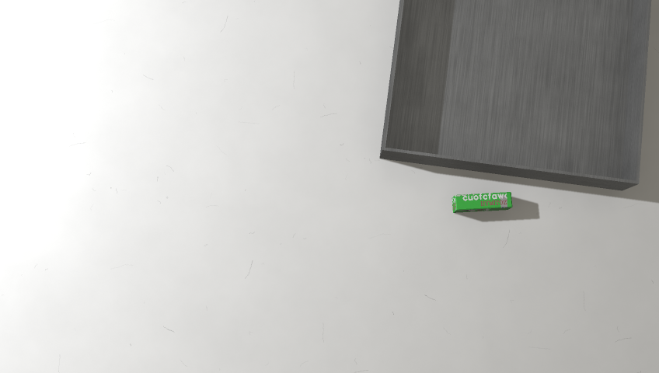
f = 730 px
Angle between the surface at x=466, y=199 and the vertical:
89 degrees
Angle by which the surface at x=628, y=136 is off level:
89 degrees
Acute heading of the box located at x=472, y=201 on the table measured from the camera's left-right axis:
3 degrees
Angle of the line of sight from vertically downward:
9 degrees
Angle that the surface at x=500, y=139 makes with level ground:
0 degrees
